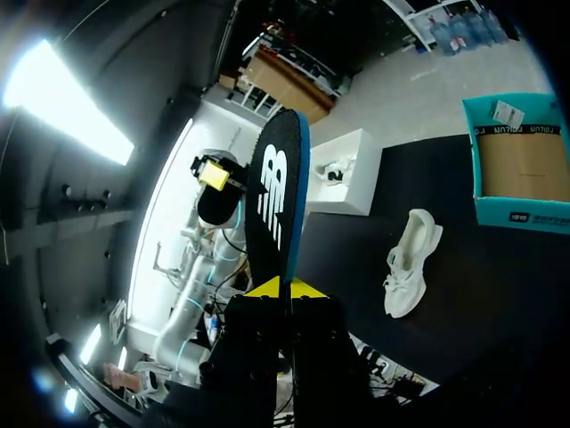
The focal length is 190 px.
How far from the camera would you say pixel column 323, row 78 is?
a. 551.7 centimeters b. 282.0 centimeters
b.
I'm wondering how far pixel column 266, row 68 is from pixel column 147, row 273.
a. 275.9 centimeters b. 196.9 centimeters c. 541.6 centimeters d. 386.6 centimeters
c.
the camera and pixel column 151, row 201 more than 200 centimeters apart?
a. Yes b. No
a.
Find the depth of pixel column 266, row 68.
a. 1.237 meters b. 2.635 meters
b.
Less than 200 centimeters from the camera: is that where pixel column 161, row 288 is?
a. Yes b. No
b.
